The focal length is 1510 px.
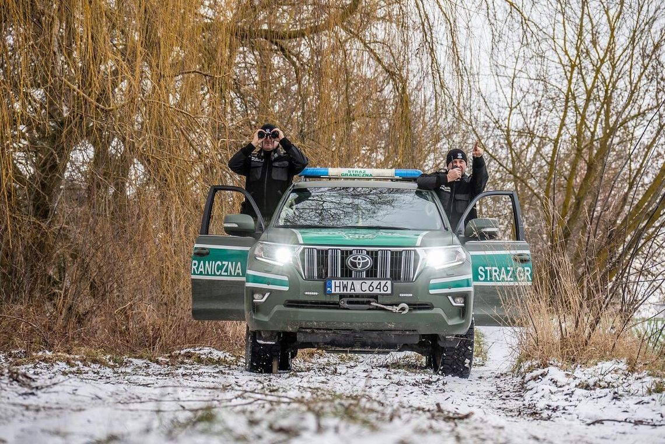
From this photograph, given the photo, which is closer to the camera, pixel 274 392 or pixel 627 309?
pixel 274 392

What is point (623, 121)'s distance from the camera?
101ft

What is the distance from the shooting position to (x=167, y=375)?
11937mm

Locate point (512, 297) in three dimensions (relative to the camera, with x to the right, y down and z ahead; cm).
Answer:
(166, 69, 1396)

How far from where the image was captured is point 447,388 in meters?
12.0

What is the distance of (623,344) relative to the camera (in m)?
13.2

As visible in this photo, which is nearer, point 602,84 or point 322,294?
point 322,294

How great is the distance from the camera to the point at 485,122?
112 feet

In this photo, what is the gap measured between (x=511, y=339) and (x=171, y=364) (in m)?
4.51

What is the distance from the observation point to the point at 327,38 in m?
17.1

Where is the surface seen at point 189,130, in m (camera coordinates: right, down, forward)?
(-1.44, -0.92, 15.16)

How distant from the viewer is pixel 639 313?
1419 centimetres

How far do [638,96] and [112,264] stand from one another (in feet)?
54.5

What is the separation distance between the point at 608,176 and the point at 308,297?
23.8 meters

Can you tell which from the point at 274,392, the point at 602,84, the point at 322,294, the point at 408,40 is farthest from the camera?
the point at 602,84

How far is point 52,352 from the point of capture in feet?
44.4

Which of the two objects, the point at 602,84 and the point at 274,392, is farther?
the point at 602,84

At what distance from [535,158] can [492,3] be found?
751 inches

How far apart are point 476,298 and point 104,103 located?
401 cm

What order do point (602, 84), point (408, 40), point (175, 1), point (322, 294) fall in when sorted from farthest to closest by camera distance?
point (602, 84) → point (408, 40) → point (175, 1) → point (322, 294)

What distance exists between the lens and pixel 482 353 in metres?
20.4

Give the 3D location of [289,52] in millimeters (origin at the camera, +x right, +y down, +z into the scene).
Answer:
(-510, -2014, 17984)

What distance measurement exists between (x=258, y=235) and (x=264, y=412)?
22.8 feet
